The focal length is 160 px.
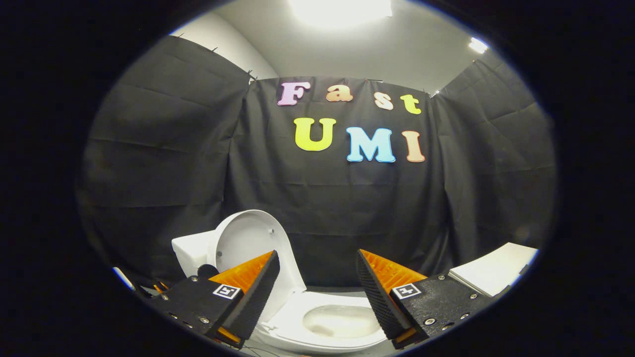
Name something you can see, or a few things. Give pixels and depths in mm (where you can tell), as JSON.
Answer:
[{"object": "tank", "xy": [191, 253]}, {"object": "bowl", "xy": [340, 320]}, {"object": "toilet lid", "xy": [248, 240], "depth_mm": 387}]

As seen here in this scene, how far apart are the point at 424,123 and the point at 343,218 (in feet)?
3.935

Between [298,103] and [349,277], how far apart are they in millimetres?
1659

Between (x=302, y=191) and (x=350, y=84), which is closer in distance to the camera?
(x=302, y=191)

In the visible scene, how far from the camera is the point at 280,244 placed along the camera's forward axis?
1.678 feet

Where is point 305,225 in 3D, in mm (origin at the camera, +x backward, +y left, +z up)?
(-1057, 113, -315)

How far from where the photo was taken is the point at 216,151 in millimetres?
1001

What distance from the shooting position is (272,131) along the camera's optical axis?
1.166m

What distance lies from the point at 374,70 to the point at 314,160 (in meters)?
2.221

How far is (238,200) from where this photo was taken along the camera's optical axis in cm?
105.5

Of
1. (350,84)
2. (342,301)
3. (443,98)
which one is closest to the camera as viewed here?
(342,301)

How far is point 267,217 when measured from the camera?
1.532ft

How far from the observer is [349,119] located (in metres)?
1.211

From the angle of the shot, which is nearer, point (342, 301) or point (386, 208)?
point (342, 301)

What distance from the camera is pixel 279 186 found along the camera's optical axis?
3.647 ft

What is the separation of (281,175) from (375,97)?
117.4cm

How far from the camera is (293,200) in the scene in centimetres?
109.4

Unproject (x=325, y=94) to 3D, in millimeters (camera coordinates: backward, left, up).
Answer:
(-1279, -23, 954)
